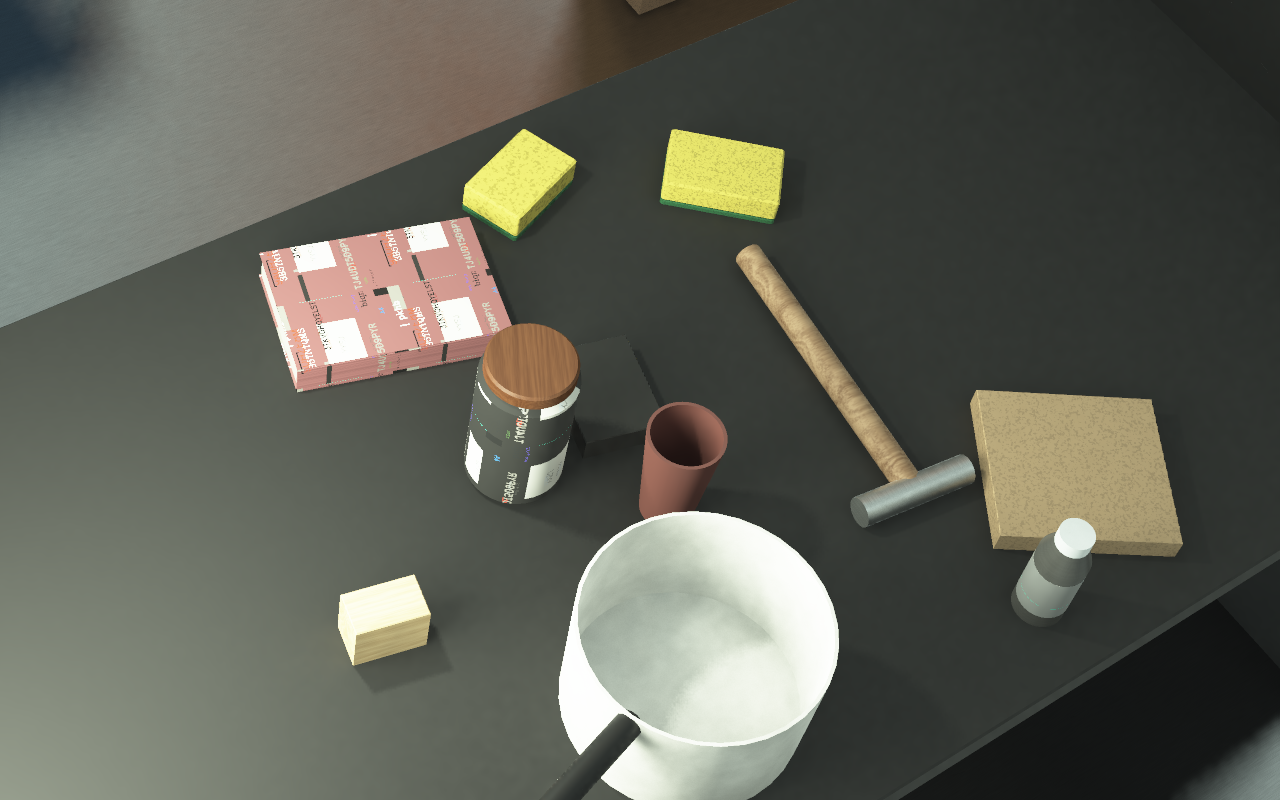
Which is farther out, the box at pixel (1074, 470) or the point at (224, 22)? Use a full sentence.

Of the box at pixel (1074, 470) and the point at (224, 22), the more remote from the camera is the point at (224, 22).

closer one? the point at (753, 544) / the sponge at pixel (722, 176)
Use a full sentence.

When the point at (753, 544) and the sponge at pixel (722, 176) are compared by distance to the camera, the closer is the point at (753, 544).

From the camera's point of view, how much farther is the point at (1005, 744) than the point at (685, 779)? Measure in feet. Use a full sentence.

The additional distance from the camera to the point at (1005, 744), beyond the point at (685, 779), is 2.7 ft.

how far is the sponge at pixel (722, 176) from the book at pixel (382, 303) in real life
Measure in feet. Use a full sentence.

Measured in 3D, the distance from the book at pixel (382, 303) to the sponge at pixel (722, 176) is 1.1 ft.

How far is the box at pixel (1074, 470) from the cup at pixel (682, 446)? Measure in feet. Use a full sentence.

Measured point to point, the box at pixel (1074, 470) and the cup at pixel (682, 446) are 1.1 ft apart.

distance from camera to the cup at pixel (682, 446)? Measure in feet. Use a full sentence.

The depth of the cup at pixel (682, 446) is 6.0 ft.

